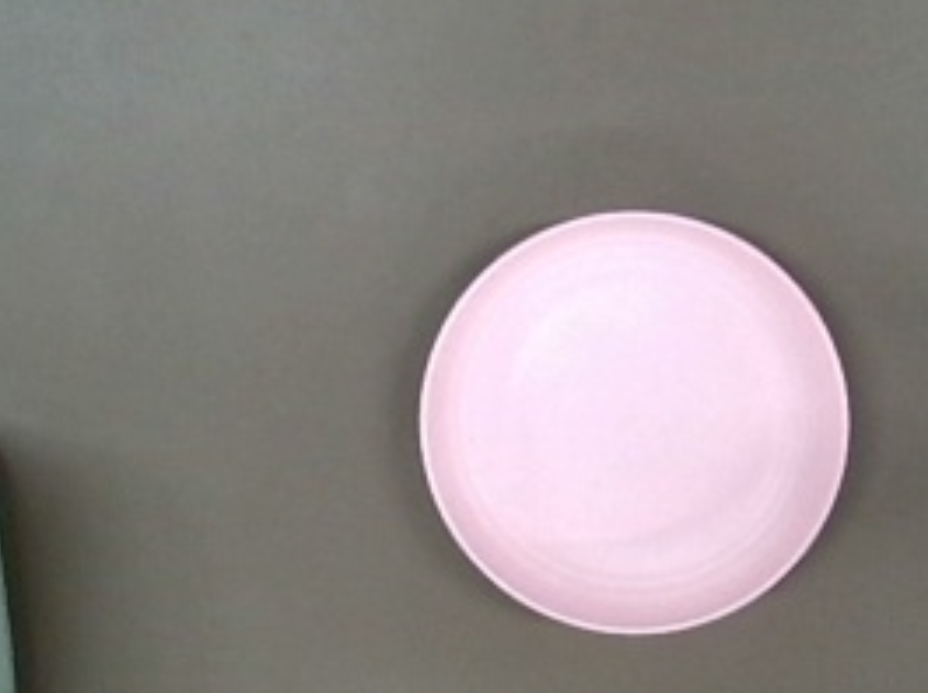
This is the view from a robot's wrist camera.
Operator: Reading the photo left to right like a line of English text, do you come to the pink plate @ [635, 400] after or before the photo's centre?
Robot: After.
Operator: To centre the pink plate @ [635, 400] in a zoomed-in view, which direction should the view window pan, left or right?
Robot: Right.
